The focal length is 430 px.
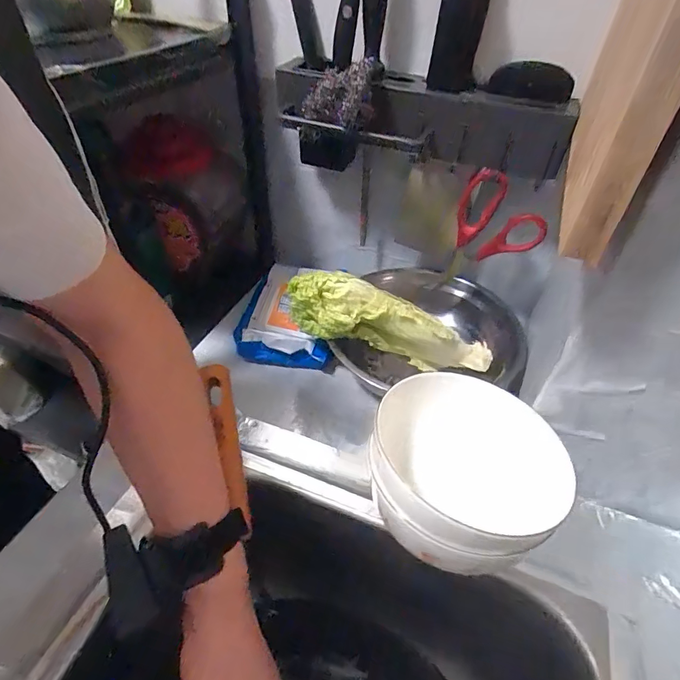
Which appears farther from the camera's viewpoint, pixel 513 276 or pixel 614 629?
pixel 513 276

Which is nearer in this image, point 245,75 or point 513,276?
point 245,75

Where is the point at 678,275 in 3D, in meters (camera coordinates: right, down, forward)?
(0.200, -0.038, 0.256)

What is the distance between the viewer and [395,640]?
15.62 inches

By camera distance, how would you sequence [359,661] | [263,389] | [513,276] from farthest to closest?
[513,276] → [263,389] → [359,661]

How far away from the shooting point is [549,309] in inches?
21.81

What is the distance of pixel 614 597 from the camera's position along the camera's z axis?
353mm

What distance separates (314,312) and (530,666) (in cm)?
36.5

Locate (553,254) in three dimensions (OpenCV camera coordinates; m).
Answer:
(0.253, -0.102, 0.513)

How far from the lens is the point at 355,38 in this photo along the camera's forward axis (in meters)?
0.43

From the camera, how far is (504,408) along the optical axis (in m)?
0.37

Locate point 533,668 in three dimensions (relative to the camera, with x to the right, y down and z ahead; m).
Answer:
(0.158, 0.269, 0.353)

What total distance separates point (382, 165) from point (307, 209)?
0.431ft

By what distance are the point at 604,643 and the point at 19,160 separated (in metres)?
0.51

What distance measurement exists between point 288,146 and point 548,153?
300 millimetres

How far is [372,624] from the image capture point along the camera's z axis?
0.40 m

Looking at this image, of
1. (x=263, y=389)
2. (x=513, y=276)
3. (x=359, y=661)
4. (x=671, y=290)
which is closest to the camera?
(x=671, y=290)

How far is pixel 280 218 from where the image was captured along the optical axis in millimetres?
636

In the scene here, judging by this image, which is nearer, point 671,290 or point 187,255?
point 671,290

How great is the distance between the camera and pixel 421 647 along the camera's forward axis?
15.33 inches

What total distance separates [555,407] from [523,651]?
205 mm

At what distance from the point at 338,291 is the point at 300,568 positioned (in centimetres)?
28.0

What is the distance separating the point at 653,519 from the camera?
1.294 feet
